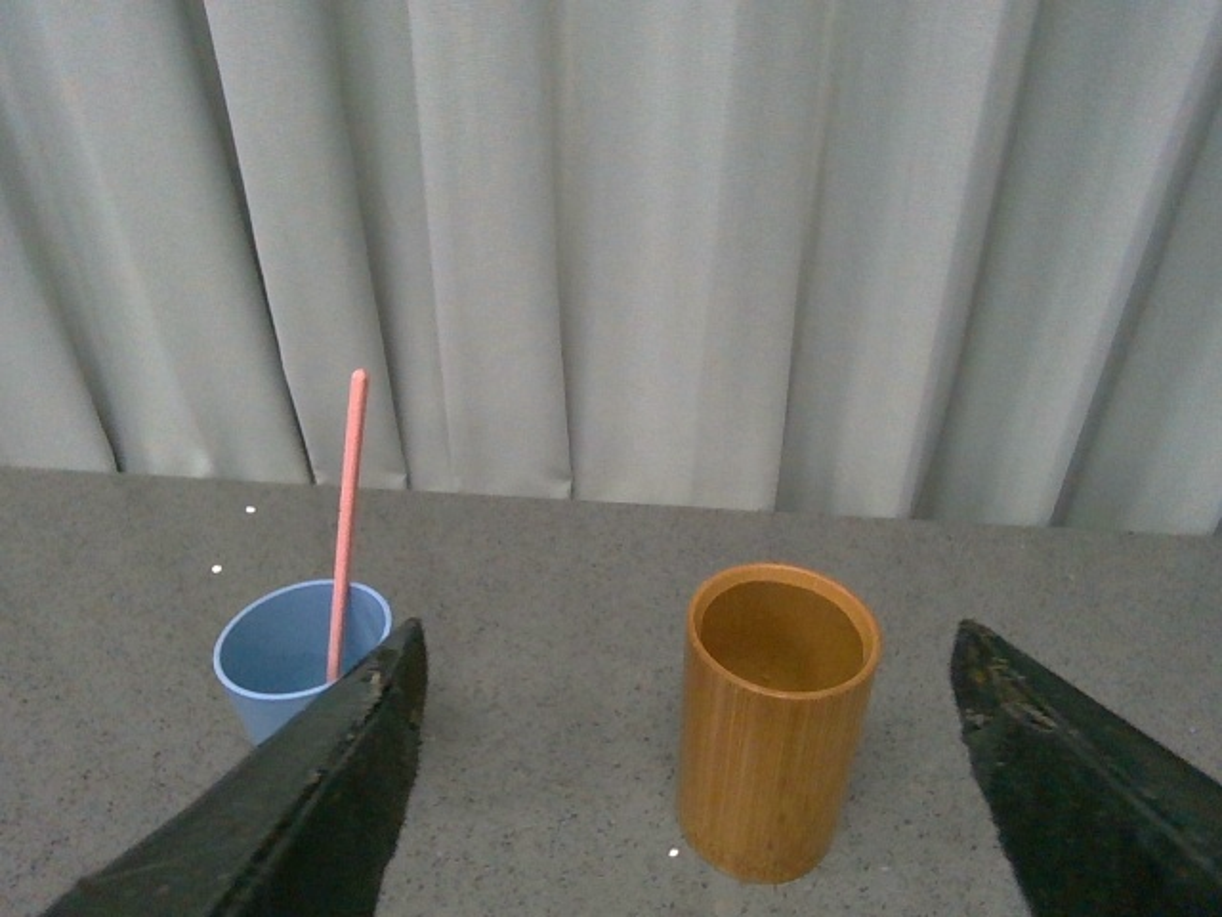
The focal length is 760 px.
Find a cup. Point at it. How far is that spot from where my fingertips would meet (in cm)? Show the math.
Where the fingertips would meet: at (670, 638), depth ≈ 10.0 cm
Cup: at (783, 644), depth ≈ 36.8 cm
Forward = object depth - fingertip depth = 36.8 - 10.0 = 26.8 cm
Right of the fingertips ≈ 7.6 cm
Down from the fingertips ≈ 6.3 cm
Straight-line distance = sqrt(forward^2 + right^2 + down^2) = sqrt(26.8^2 + 7.6^2 + 6.3^2) = 28.6 cm
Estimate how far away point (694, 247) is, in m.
0.522
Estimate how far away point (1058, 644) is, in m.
0.496
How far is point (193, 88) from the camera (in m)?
0.506
